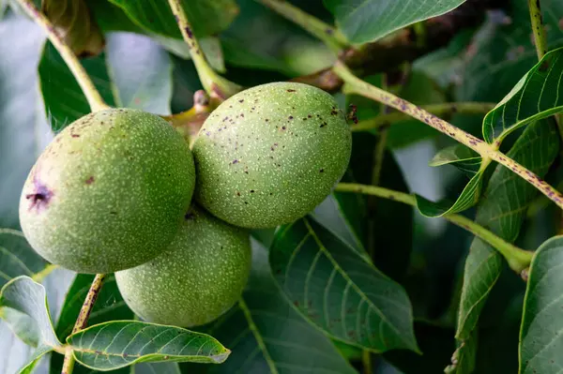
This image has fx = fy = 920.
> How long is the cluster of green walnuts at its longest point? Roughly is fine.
My estimate is 9 centimeters.
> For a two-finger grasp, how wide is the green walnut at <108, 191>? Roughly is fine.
5 centimeters, roughly.
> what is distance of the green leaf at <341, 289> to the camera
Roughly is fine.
About 30 centimeters.
